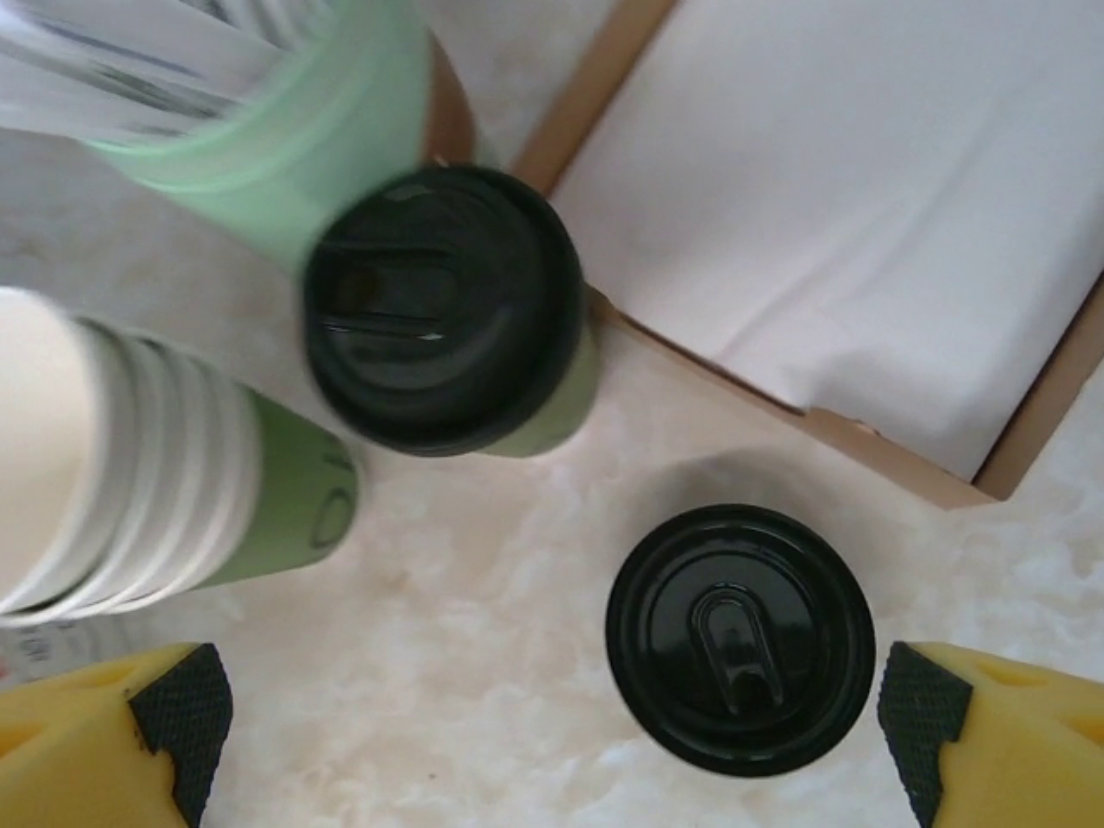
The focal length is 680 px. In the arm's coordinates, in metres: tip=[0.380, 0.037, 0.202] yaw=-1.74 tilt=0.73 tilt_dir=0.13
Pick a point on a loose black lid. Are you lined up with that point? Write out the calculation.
Loose black lid: at (740, 639)
Going straight down, the gripper lands at: (667, 621)
Offset right in the picture ≈ 0.025 m
Offset up in the picture ≈ -0.006 m
Picture right, in the arm's axes = (cos(yaw), sin(yaw)) = (cos(-1.74), sin(-1.74)) = (-0.168, -0.986)
Picture up, in the arm's axes = (-sin(yaw), cos(yaw)) = (0.986, -0.168)
Move = offset right · picture right + offset up · picture up = 0.025 · (-0.168, -0.986) + (-0.006) · (0.986, -0.168) = (-0.010, -0.024) m
New position = tip + move = (0.380, 0.037) + (-0.010, -0.024) = (0.370, 0.013) m
Length of the move = √((-0.010)² + (-0.024)²) = 0.026 m
Lined up (within 0.02 m)? 0.026 ≥ 0.02, so no
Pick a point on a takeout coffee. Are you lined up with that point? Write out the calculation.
Takeout coffee: at (445, 311)
Going straight down, the gripper lands at: (667, 621)
Offset right in the picture ≈ -0.048 m
Offset up in the picture ≈ 0.087 m
Picture right, in the arm's axes = (cos(yaw), sin(yaw)) = (cos(-1.74), sin(-1.74)) = (-0.168, -0.986)
Picture up, in the arm's axes = (-sin(yaw), cos(yaw)) = (0.986, -0.168)
Move = offset right · picture right + offset up · picture up = -0.048 · (-0.168, -0.986) + 0.087 · (0.986, -0.168) = (0.094, 0.033) m
New position = tip + move = (0.380, 0.037) + (0.094, 0.033) = (0.474, 0.070) m
Length of the move = √(0.094² + 0.033²) = 0.100 m
Lined up (within 0.02 m)? 0.100 ≥ 0.02, so no
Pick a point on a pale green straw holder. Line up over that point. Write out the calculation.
Pale green straw holder: at (261, 104)
Going straight down, the gripper lands at: (667, 621)
Offset right in the picture ≈ -0.085 m
Offset up in the picture ≈ 0.133 m
Picture right, in the arm's axes = (cos(yaw), sin(yaw)) = (cos(-1.74), sin(-1.74)) = (-0.168, -0.986)
Picture up, in the arm's axes = (-sin(yaw), cos(yaw)) = (0.986, -0.168)
Move = offset right · picture right + offset up · picture up = -0.085 · (-0.168, -0.986) + 0.133 · (0.986, -0.168) = (0.145, 0.061) m
New position = tip + move = (0.380, 0.037) + (0.145, 0.061) = (0.525, 0.098) m
Length of the move = √(0.145² + 0.061²) = 0.157 m
Already lined up (within 0.02 m)? 0.157 ≥ 0.02, so no
